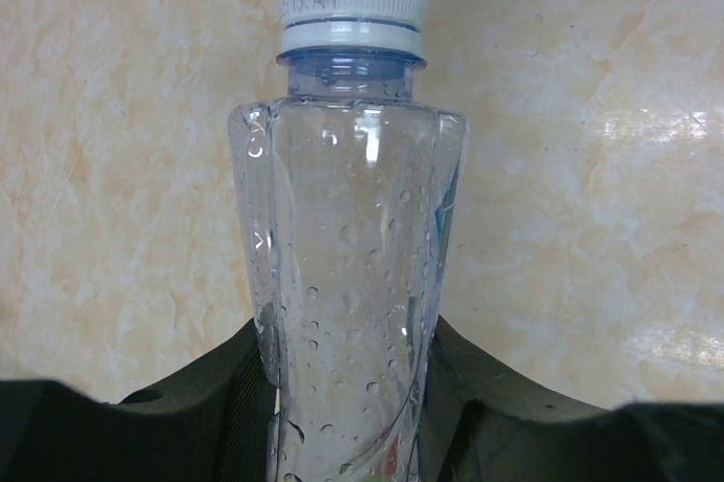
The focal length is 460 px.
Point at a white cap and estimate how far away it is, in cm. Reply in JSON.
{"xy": [325, 23], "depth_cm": 8.7}
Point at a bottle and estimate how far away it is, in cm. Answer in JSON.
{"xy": [347, 154], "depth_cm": 8.3}
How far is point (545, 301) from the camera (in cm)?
20.0
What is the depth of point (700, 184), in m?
0.18
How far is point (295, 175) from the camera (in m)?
0.09
